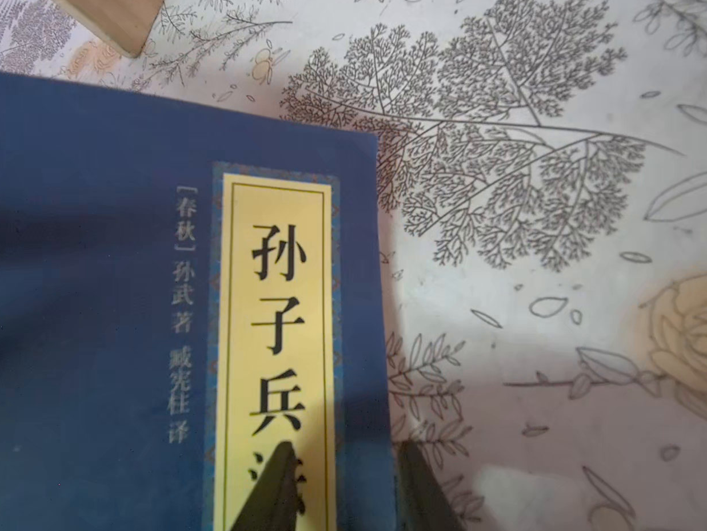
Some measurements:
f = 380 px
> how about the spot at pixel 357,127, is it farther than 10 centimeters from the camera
yep
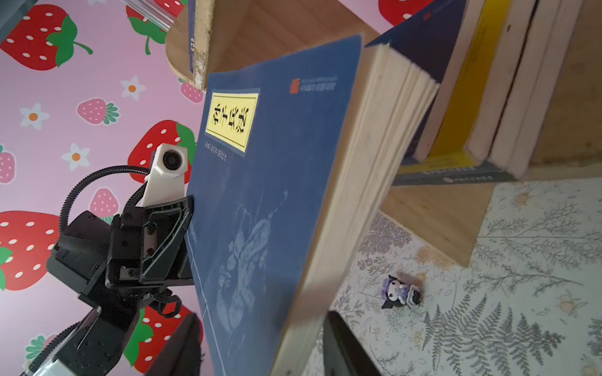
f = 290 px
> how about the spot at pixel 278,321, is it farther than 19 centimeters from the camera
nope
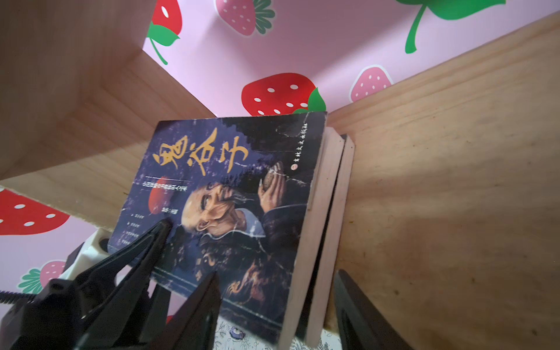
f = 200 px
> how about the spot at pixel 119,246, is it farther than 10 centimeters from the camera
yep
